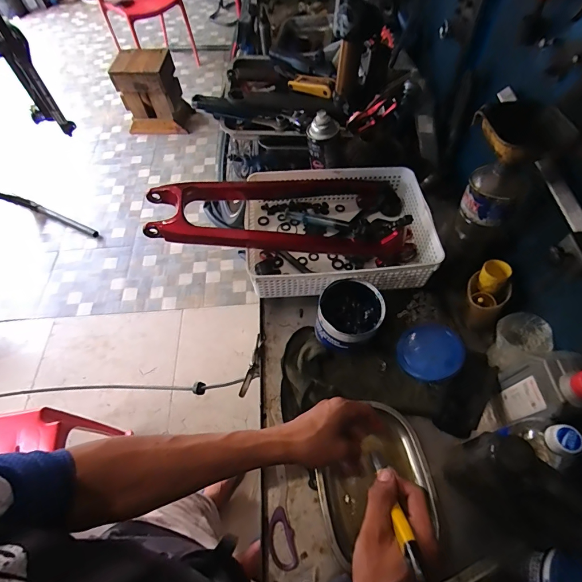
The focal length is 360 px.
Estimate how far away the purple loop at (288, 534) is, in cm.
48.1
